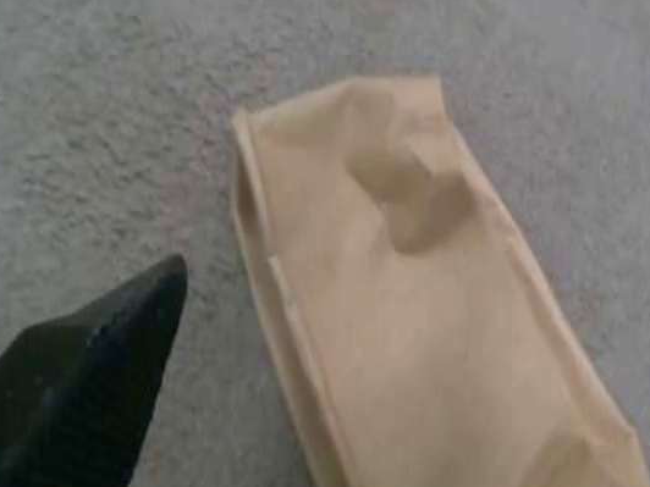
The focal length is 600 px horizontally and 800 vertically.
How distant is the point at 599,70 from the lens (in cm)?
29.2

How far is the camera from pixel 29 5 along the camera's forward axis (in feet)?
0.781

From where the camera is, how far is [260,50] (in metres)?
0.253

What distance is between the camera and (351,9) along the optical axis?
10.74 inches

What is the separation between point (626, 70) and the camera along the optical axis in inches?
11.70

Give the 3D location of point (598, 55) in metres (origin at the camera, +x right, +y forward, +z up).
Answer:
(0.142, 0.296, 0.073)

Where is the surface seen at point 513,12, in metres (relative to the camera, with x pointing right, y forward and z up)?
(0.096, 0.295, 0.088)

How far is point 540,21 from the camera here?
0.973 feet

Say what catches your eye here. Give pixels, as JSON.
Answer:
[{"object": "tan paper bag", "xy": [445, 357]}]

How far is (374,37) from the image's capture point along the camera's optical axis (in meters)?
0.269

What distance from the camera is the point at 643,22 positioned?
0.317 m

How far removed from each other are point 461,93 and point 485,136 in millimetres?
20
